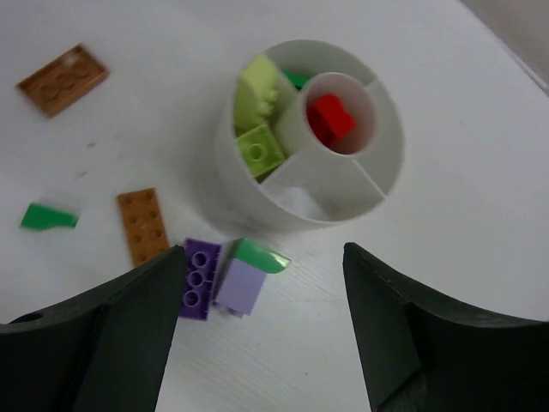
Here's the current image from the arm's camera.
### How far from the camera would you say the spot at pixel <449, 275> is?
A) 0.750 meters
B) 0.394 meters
B)

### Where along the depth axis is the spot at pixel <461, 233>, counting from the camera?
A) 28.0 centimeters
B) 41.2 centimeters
B)

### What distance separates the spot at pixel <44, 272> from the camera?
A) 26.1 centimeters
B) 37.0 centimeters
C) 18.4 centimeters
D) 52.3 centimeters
A)

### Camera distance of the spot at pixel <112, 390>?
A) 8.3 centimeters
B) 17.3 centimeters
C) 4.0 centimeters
A)

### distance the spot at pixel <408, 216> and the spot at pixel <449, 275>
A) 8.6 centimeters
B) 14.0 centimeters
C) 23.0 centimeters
A)

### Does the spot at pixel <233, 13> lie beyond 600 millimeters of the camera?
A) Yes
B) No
B)

